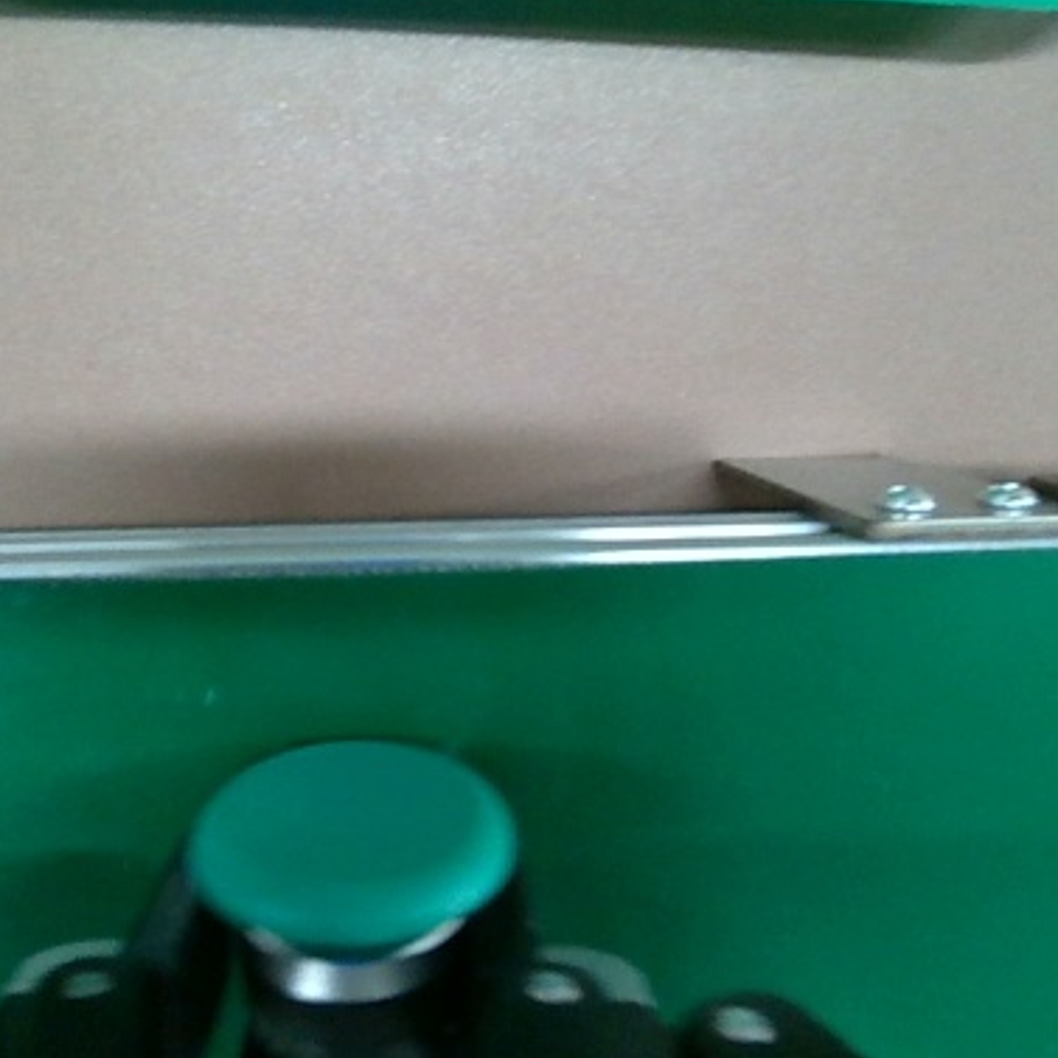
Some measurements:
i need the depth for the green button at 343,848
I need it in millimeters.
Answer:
Approximately 131 mm.
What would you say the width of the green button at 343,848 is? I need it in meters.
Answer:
About 0.040 m across.
